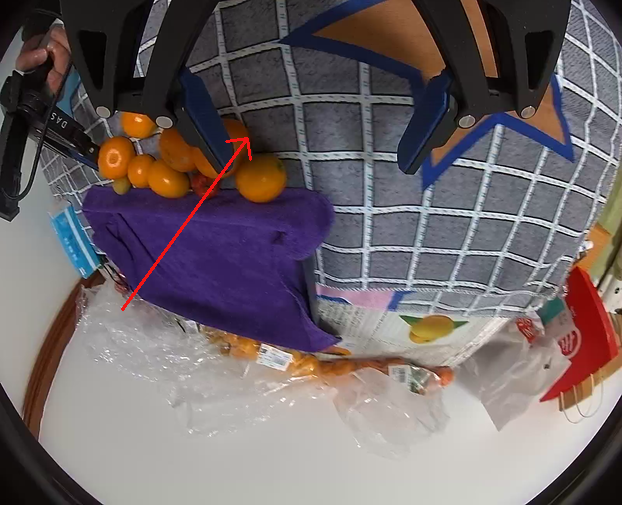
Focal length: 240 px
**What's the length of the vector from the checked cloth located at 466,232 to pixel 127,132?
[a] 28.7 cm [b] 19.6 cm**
a

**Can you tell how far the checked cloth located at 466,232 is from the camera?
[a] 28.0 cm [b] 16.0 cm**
b

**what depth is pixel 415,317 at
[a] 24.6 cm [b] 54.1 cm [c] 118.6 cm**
a

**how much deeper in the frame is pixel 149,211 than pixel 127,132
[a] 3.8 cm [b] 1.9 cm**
a

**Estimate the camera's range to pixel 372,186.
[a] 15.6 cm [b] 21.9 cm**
a

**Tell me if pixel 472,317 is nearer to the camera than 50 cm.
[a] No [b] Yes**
b

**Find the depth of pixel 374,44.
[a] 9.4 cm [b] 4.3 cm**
a

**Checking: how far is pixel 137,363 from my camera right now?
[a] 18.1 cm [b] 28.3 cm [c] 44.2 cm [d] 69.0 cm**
b

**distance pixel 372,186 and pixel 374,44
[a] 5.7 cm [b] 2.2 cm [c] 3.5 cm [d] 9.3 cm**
d

